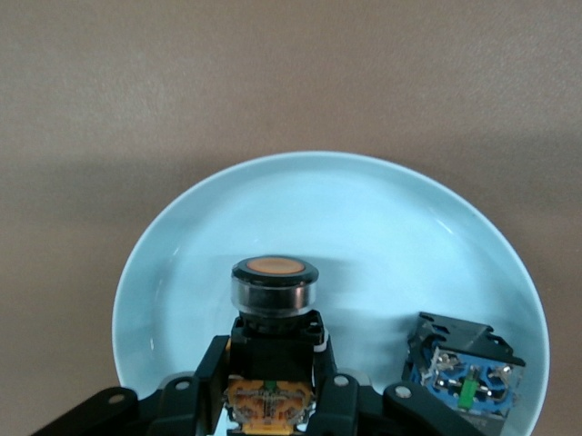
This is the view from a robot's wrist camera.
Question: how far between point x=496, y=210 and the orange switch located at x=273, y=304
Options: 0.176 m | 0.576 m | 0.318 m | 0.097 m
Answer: 0.097 m

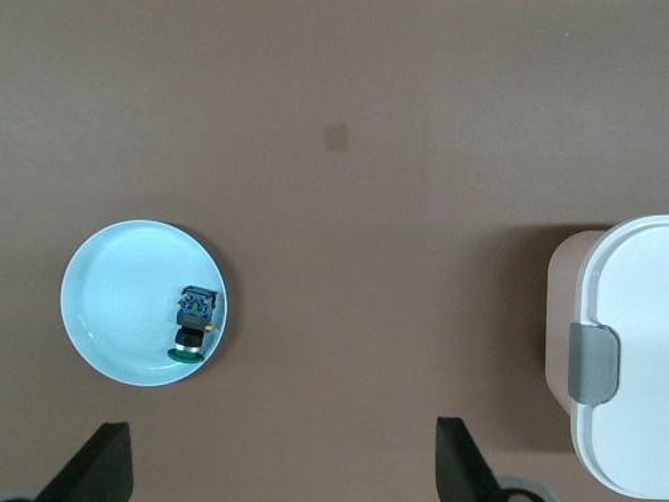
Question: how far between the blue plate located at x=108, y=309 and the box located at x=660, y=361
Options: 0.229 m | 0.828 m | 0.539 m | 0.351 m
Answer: 0.539 m

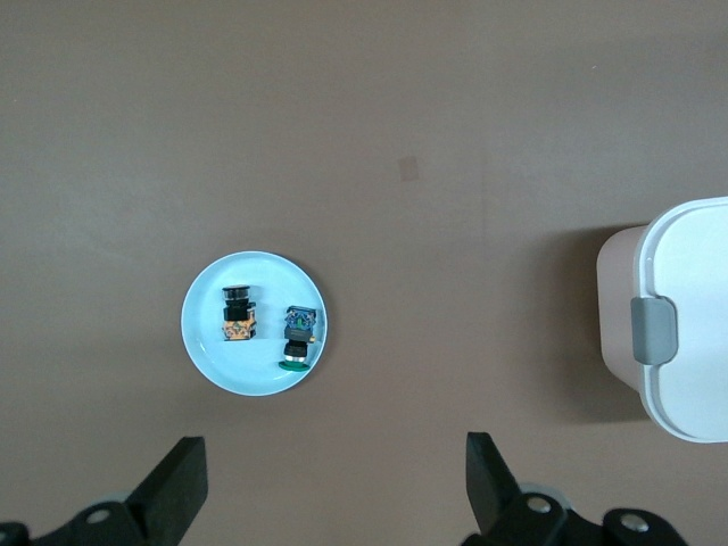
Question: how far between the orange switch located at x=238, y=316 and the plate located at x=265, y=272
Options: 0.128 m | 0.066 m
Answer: 0.066 m

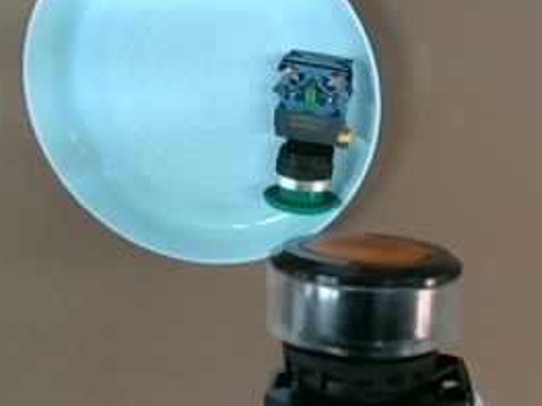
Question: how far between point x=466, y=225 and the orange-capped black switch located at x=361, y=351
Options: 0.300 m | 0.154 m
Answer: 0.300 m

